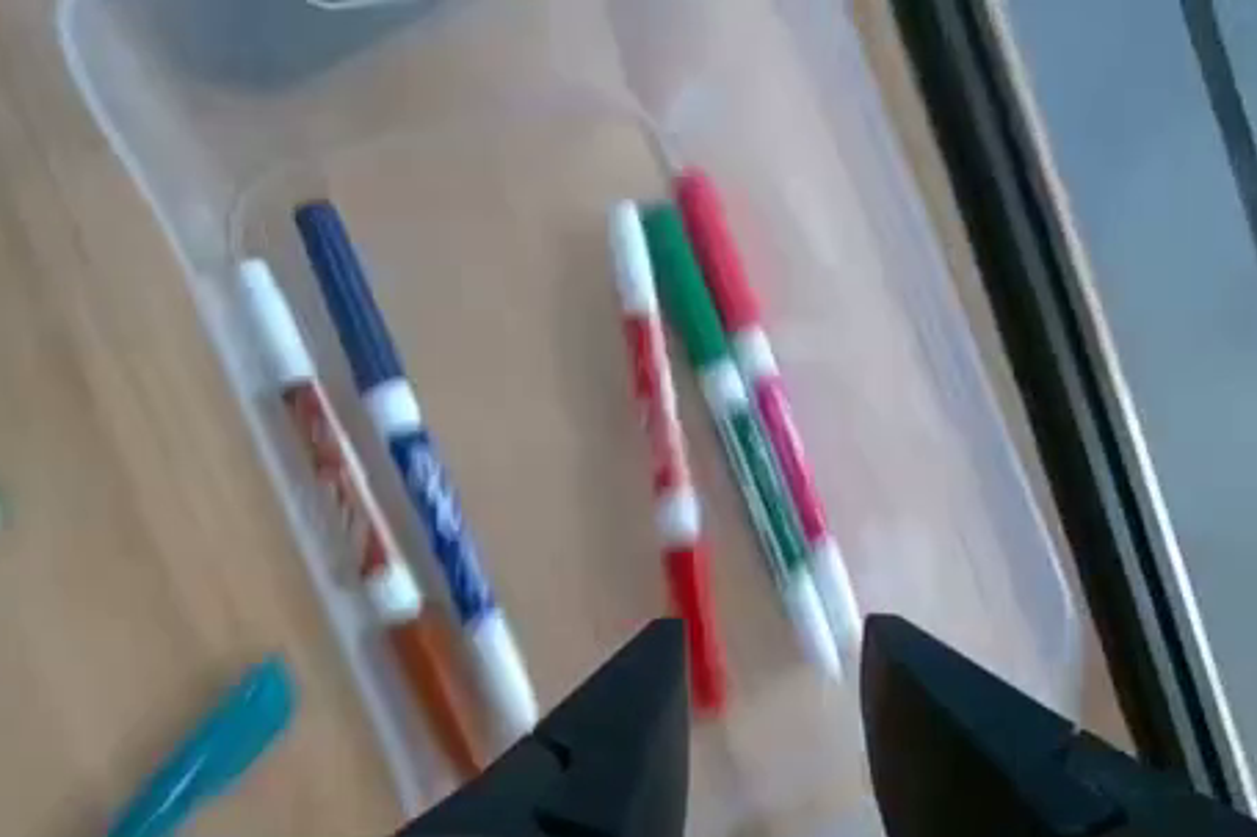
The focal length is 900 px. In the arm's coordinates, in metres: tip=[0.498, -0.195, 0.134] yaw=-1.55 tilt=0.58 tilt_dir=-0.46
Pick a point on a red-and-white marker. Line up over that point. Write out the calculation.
Red-and-white marker: pixel (656, 388)
Where the gripper would land: (590, 641)
Offset right in the image ~ 0.013 m
Offset up in the image ~ 0.065 m
Image right, in the arm's axes = (cos(yaw), sin(yaw)) = (cos(-1.55), sin(-1.55)) = (0.021, -1.000)
Image up, in the arm's axes = (-sin(yaw), cos(yaw)) = (1.000, 0.021)
Move = offset right * image right + offset up * image up = 0.013 * (0.021, -1.000) + 0.065 * (1.000, 0.021) = (0.065, -0.012) m
Goal = tip + move = (0.498, -0.195) + (0.065, -0.012) = (0.563, -0.207) m
Distance to move = sqrt(0.065**2 + (-0.012)**2) = 0.066 m
Lined up before the move (within 0.02 m)? 0.066 >= 0.02, so no
